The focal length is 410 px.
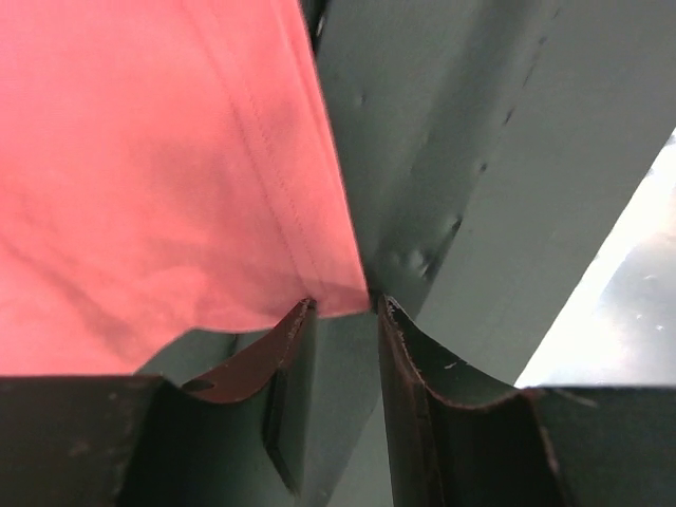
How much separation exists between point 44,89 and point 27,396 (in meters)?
0.107

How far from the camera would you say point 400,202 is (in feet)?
0.445

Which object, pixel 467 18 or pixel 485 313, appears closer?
pixel 467 18

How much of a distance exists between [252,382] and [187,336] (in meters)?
0.094

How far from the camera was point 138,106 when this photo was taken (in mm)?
113

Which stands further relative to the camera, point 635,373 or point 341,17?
point 635,373

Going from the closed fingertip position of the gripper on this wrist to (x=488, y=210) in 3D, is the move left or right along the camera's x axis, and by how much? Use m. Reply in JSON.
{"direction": "right", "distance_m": 0.048}

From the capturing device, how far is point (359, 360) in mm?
164

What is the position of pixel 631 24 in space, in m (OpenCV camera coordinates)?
(0.082, -0.065, 0.117)

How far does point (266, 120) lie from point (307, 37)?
0.025 metres

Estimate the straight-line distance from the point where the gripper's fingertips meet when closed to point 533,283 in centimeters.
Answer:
7.1

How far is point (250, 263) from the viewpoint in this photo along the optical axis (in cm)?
14.1

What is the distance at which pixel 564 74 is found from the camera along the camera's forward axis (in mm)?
121

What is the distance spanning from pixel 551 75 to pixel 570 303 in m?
0.087

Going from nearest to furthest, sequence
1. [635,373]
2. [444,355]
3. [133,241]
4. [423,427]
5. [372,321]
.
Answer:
1. [423,427]
2. [444,355]
3. [133,241]
4. [372,321]
5. [635,373]

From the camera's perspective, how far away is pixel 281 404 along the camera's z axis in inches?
2.88

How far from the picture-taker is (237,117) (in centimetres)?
11.8

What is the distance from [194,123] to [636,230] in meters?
0.155

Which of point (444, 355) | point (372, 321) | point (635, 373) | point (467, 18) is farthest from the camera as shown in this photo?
point (635, 373)

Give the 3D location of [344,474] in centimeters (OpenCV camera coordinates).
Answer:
(0.1, 10.5, 19.5)

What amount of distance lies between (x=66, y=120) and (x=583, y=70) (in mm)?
149

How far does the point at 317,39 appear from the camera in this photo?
11.3 centimetres

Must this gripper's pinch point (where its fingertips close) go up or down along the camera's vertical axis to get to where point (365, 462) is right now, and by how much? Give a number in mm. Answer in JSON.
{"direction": "down", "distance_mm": 78}

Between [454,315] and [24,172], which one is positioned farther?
[454,315]

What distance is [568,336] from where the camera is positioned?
16.8cm

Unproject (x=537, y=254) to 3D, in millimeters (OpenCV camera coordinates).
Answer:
(70, 0, 148)

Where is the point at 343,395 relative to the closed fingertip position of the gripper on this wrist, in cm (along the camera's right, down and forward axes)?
(-0.1, 4.0, 2.3)
